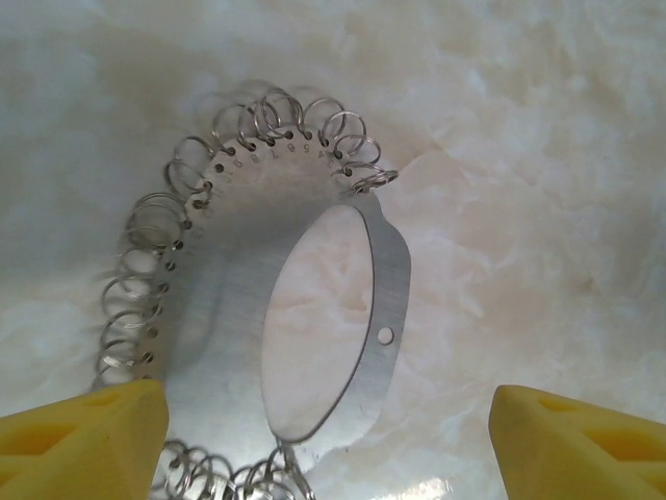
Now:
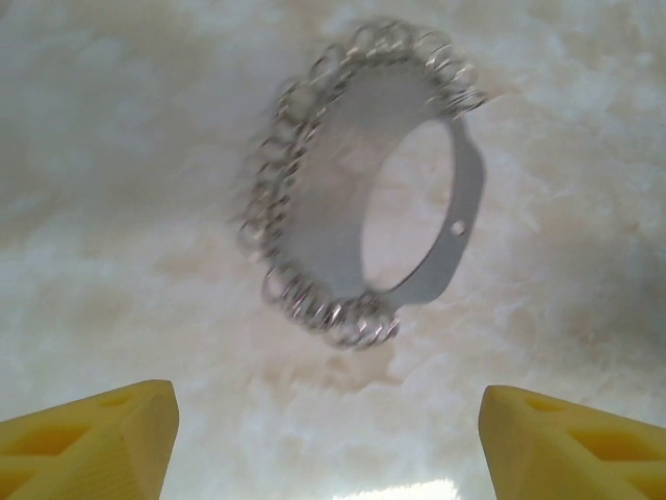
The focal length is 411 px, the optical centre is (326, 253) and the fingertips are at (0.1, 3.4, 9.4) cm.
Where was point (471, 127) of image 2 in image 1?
[386, 206]
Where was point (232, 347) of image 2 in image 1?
out of view
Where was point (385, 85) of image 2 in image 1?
[268, 173]
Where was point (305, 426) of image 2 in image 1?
out of view
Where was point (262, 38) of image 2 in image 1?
[88, 136]
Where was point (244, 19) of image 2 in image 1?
[59, 117]
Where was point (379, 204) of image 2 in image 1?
[280, 329]
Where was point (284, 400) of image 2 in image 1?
out of view
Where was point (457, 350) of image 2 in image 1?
[399, 486]
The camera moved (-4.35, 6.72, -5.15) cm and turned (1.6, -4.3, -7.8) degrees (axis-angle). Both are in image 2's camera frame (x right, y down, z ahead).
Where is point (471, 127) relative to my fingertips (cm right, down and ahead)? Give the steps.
Match in image 1: (386, 206)
Lens distortion: small
With the camera's turn undone = (386, 206) rotated by (-1.6, 4.3, 7.8) degrees = (423, 228)
Shift in y = 228 − 127 = 101 px
Pixels from centre = 228 − 253 = -25 px
Depth = (focal length × move down − pixels from centre × move ahead) / shift = (411 × 6.72 − (-25) × (-5.15)) / 101 = (2761.92 − 128.75) / 101 = 2633.17 / 101 = 26.1 cm
Right of the camera = (x − centre x) × depth / focal length = (471 − 326) × 26.1 / 411 = 9.2 cm
Down from the camera = (y − centre y) × depth / focal length = (127 − 253) × 26.1 / 411 = -8.0 cm
From the fingertips = (right, down, depth) − fingertips = (9.2, -8.0, 26.1) − (0.1, 3.4, 9.4) = (9.1, -11.4, 16.7) cm
Is that point where the fingertips would close? no
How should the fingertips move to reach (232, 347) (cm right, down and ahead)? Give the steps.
Match in image 1: out of view, so can't triangulate
Estimated depth ≈ 21.4 cm
Right of the camera = (x − centre x) × depth / focal length = (232 − 326) × 21.4 / 411 = -4.9 cm
Down from the camera = (y − centre y) × depth / focal length = (347 − 253) × 21.4 / 411 = 4.9 cm
From the fingertips = (right, down, depth) − fingertips = (-4.9, 4.9, 21.4) − (0.1, 3.4, 9.4) = (-5.0, 1.5, 12.0) cm
Is that point where the fingertips would close? no
